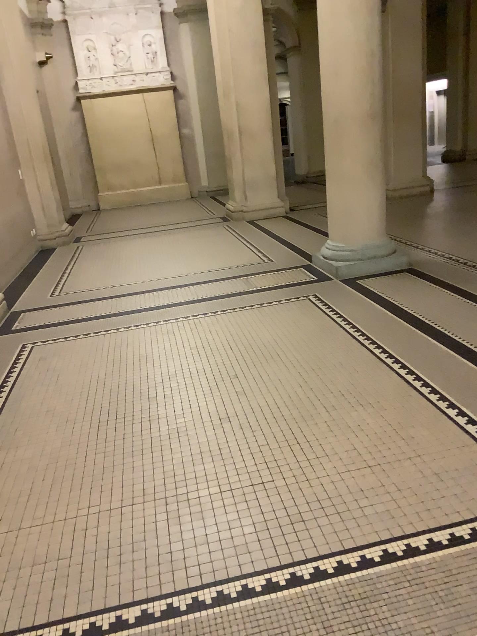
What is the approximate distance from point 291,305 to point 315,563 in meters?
2.74

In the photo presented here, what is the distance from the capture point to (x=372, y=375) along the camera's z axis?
9.75 ft

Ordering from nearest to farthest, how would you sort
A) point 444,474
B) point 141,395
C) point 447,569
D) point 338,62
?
point 447,569, point 444,474, point 141,395, point 338,62

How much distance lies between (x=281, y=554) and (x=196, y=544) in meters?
0.31

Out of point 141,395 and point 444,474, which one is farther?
point 141,395

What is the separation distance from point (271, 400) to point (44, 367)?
67.7 inches

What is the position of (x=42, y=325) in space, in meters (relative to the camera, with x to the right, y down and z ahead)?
(-1.67, 0.12, 4.51)

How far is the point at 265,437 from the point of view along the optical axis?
2.49 m

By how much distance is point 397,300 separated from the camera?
162 inches

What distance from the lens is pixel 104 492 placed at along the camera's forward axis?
2213 millimetres

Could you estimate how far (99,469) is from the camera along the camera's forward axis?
7.79 ft

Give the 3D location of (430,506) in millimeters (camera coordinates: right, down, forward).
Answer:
(696, 708, 1908)

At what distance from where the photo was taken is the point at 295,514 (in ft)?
6.44

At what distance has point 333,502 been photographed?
78.7 inches

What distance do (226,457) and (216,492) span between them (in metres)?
0.24

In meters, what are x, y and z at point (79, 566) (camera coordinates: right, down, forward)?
(-0.55, 0.89, 1.83)

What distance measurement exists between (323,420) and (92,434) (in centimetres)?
117

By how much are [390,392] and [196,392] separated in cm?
106

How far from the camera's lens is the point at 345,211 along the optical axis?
4.91 meters

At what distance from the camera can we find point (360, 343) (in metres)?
3.42

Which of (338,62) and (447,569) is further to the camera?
(338,62)

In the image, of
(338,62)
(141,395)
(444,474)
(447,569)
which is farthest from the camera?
(338,62)

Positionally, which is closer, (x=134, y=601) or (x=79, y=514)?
(x=134, y=601)
